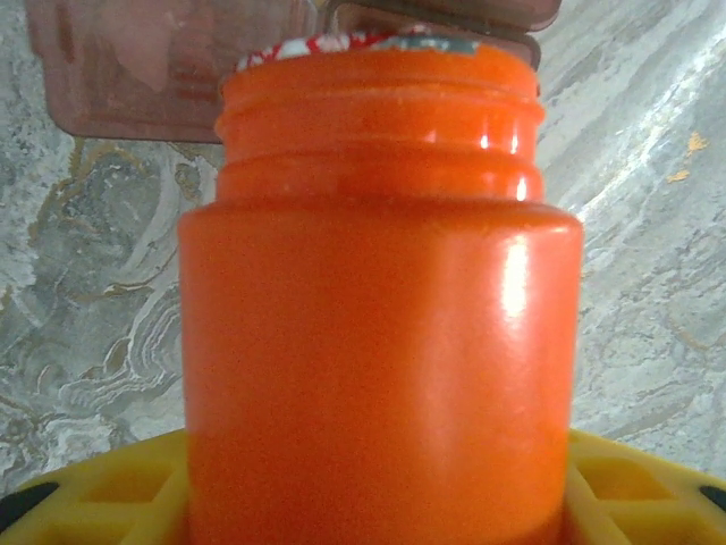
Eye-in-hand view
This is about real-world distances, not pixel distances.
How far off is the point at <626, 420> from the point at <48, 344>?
~18.3 cm
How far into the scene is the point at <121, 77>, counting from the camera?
~10.3 cm
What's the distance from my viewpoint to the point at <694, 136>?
~10.0 cm
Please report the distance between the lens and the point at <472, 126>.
~5.5 cm
